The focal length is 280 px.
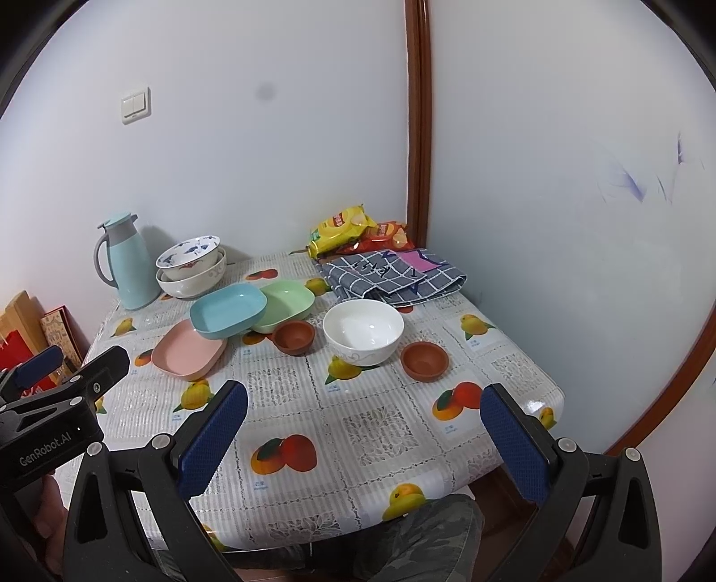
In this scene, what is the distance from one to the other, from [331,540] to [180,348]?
0.408m

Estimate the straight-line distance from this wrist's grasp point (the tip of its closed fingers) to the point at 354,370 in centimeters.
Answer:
28.9

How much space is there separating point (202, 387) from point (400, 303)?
38.6 cm

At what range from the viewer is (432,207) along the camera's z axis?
0.807 metres

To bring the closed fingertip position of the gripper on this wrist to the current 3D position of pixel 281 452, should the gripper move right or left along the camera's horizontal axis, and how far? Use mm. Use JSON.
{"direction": "left", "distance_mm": 103}

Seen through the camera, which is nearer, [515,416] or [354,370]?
[515,416]

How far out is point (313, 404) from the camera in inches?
14.01

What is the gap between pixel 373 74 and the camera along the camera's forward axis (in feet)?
1.927

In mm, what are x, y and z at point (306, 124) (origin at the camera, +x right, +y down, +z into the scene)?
(-155, -486, 616)

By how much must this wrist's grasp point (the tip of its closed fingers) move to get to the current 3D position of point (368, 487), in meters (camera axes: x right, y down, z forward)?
(0.004, 0.167, 0.132)

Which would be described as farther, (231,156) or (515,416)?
(231,156)

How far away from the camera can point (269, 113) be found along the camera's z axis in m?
0.561

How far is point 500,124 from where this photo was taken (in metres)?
0.452

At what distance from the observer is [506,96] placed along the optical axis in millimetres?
402

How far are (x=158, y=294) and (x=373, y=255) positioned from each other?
0.579 m

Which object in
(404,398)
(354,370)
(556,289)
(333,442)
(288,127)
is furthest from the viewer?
(288,127)

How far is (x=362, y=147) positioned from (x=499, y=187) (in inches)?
15.99

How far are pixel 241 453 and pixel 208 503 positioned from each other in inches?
3.28

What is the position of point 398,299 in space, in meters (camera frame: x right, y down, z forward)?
(0.068, -0.012, 0.531)

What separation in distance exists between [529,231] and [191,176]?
825 mm

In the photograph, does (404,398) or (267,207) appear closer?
(404,398)

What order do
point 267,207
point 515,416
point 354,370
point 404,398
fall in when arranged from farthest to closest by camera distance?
point 267,207 > point 354,370 > point 404,398 > point 515,416

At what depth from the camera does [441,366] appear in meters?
0.389

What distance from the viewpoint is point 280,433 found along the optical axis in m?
0.316

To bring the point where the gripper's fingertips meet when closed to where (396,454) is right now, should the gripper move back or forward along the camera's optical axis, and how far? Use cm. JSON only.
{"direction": "forward", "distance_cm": 16.5}

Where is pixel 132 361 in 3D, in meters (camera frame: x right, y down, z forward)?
(-0.455, 0.109, 0.393)

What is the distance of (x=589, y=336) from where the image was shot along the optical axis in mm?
389
